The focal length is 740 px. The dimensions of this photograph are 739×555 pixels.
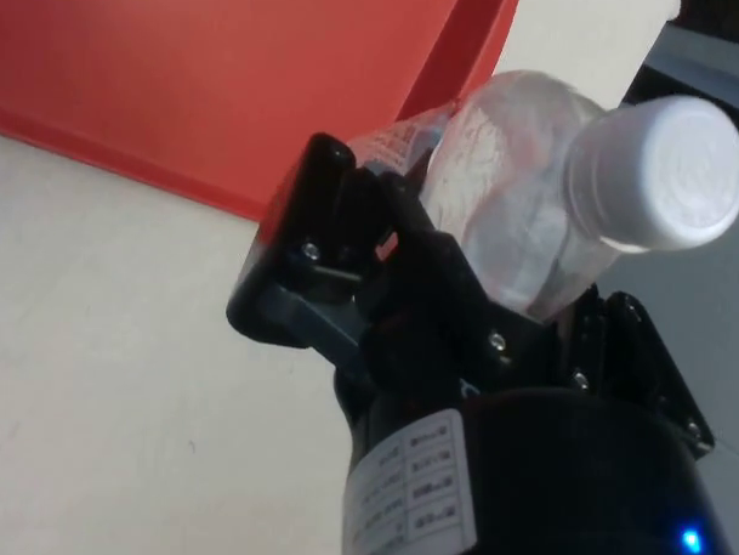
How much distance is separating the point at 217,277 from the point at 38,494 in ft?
0.589

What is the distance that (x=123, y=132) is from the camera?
39.7 cm

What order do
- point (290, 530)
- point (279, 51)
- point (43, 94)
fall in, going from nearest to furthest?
1. point (43, 94)
2. point (279, 51)
3. point (290, 530)

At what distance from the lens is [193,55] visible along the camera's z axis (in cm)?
40.2

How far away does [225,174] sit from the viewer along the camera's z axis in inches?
17.65

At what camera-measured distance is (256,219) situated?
46.6 centimetres

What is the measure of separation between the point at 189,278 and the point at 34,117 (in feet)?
0.454

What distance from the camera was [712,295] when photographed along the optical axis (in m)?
1.223

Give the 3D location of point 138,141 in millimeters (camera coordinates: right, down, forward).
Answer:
(-125, -74, 405)

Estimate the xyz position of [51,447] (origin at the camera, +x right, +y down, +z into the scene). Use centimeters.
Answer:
(-19.9, 10.6, 46.2)

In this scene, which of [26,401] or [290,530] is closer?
[26,401]

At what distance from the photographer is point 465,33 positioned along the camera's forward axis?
19.24 inches

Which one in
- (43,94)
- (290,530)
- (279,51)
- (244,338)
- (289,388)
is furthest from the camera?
(290,530)

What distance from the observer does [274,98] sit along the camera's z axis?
44.6 centimetres

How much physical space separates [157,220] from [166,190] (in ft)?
0.085

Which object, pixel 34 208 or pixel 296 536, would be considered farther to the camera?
pixel 296 536

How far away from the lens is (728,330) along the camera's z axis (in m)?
1.204

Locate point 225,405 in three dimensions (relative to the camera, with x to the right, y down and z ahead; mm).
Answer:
(-106, 94, 540)

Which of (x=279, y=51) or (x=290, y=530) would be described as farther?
(x=290, y=530)

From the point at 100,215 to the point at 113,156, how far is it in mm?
36

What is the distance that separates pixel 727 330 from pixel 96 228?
1084 mm

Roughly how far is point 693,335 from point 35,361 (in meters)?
1.086

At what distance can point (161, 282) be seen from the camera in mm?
456
